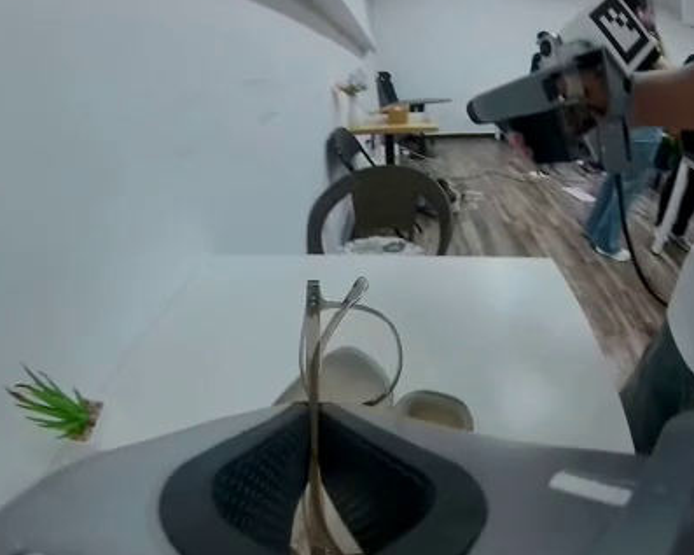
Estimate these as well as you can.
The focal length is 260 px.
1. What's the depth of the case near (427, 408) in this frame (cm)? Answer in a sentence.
The camera sees the case near (427, 408) at a depth of 20.4 centimeters.
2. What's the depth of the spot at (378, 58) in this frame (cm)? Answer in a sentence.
The camera sees the spot at (378, 58) at a depth of 317.7 centimeters.
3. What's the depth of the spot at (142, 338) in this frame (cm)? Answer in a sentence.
The camera sees the spot at (142, 338) at a depth of 33.0 centimeters.
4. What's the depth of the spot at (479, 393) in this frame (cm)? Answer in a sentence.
The camera sees the spot at (479, 393) at a depth of 23.6 centimeters.
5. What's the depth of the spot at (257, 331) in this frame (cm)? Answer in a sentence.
The camera sees the spot at (257, 331) at a depth of 32.7 centimeters.
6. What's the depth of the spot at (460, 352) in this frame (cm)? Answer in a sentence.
The camera sees the spot at (460, 352) at a depth of 27.3 centimeters.
